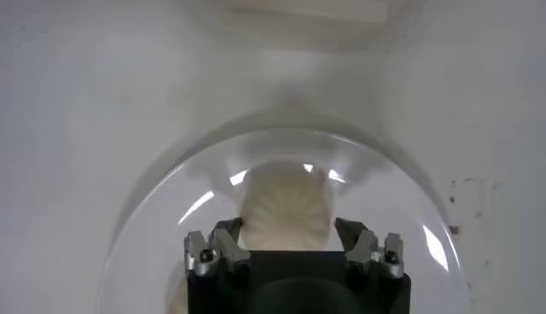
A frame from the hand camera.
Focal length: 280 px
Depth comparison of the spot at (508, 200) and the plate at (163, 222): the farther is the spot at (508, 200).
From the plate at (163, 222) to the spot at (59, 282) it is 0.107 metres.
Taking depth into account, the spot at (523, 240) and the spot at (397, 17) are 0.263 metres apart.
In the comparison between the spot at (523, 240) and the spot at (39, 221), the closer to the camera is the spot at (39, 221).
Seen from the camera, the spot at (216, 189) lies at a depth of 0.252 metres.
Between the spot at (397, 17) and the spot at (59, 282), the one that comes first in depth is the spot at (59, 282).
